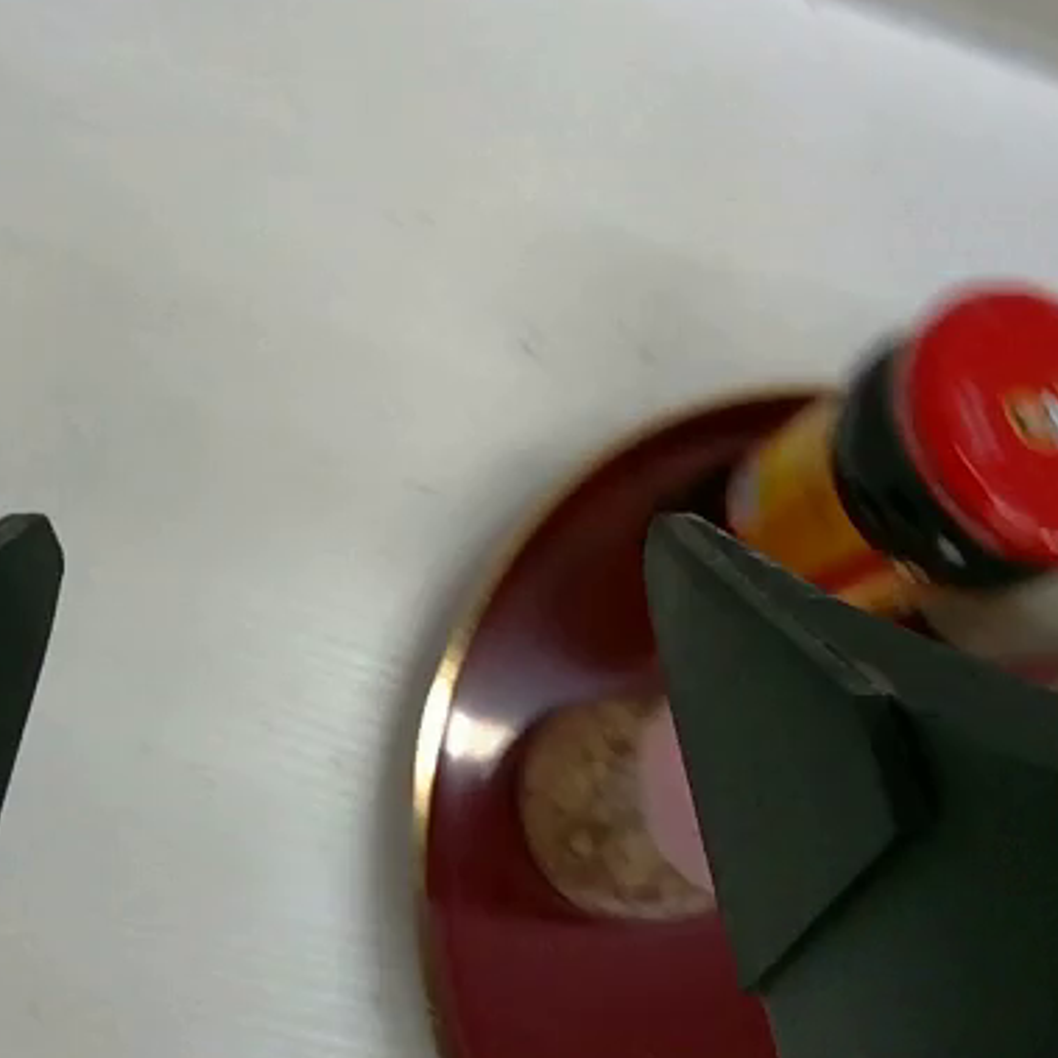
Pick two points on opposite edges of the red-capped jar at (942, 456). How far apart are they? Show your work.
Real size: about 5.8 cm
Edge pixels: (869, 363), (1035, 574)
Size in pixels = sqrt((1035 - 869)^2 + (574 - 363)^2) = 268 px
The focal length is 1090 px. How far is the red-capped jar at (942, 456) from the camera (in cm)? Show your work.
Depth = focal length * real size / size in pixels = 1090 * 5.8 / 268 = 23.6 cm
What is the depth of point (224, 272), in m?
0.367
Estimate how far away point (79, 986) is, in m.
0.282
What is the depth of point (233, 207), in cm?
37.7
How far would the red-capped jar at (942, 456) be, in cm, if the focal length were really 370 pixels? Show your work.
Depth = focal length * real size / size in pixels = 370 * 5.8 / 268 = 8.0 cm
